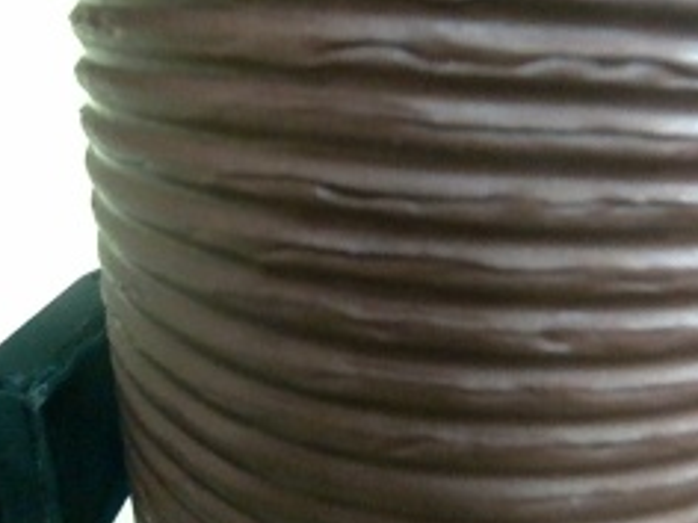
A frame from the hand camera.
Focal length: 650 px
The picture puts pixel x=323, y=421 at a depth of 5.2 cm.
Measured from the camera, pixel x=415, y=486 is 5.2 cm away.
Of pixel x=557, y=193 and pixel x=104, y=347, the one in front from the camera's view is pixel x=557, y=193.
The distance between the lens and pixel x=353, y=261 is 4.8 cm.
From the lens, pixel x=72, y=361 is about 7.0 cm away.
The direct distance between pixel x=557, y=193 and pixel x=134, y=84 works out to 3.5 cm.
